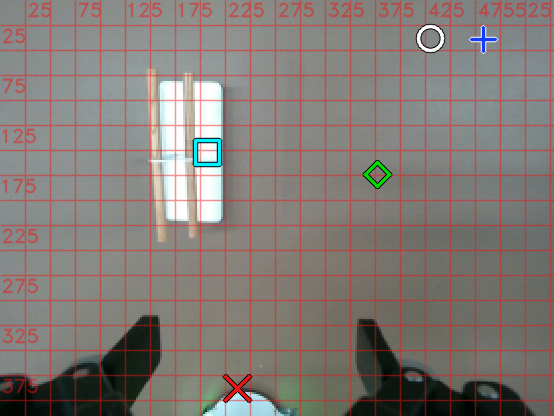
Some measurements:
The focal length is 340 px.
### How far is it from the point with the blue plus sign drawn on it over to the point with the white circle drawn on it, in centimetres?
8.2 centimetres

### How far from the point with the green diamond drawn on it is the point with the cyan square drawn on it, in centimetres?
30.0 centimetres

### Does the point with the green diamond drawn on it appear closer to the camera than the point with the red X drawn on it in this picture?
yep

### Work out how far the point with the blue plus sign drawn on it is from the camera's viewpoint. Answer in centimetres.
52.8 centimetres

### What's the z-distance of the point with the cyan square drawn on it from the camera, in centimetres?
58.5 centimetres

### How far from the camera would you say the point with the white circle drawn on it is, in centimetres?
53.1 centimetres

